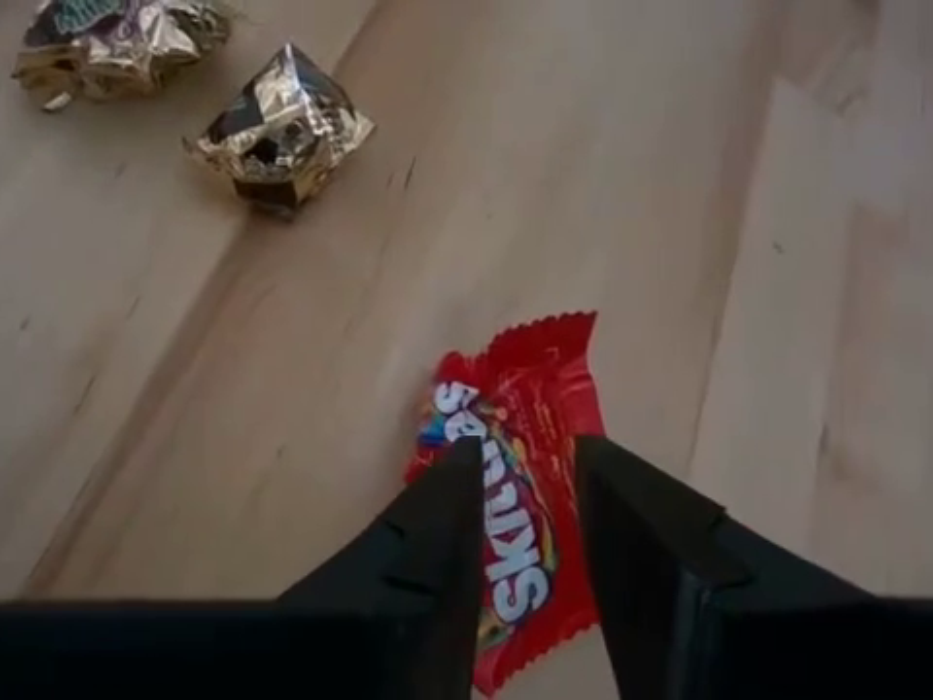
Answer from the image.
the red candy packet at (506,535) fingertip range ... 3 cm
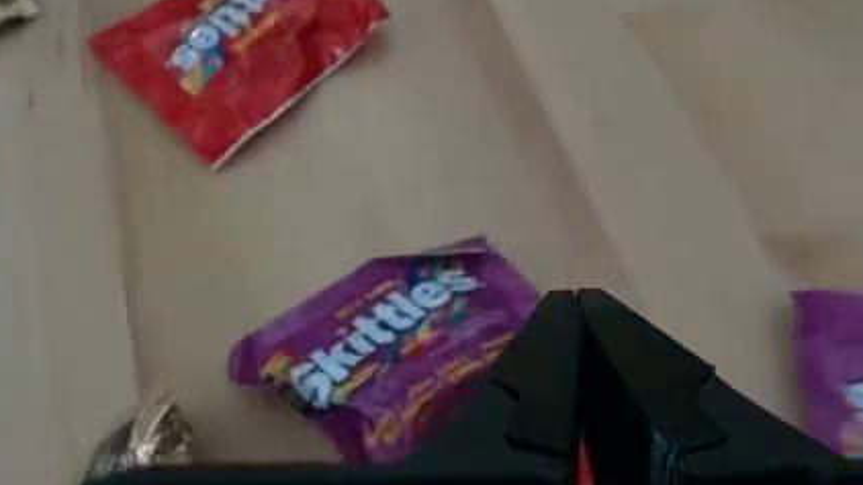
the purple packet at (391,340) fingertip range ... 7 cm
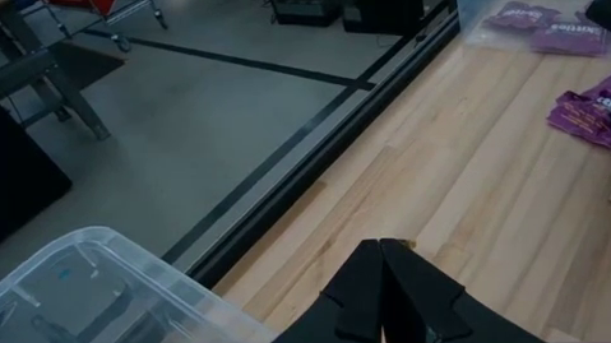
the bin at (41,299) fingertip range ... 22 cm
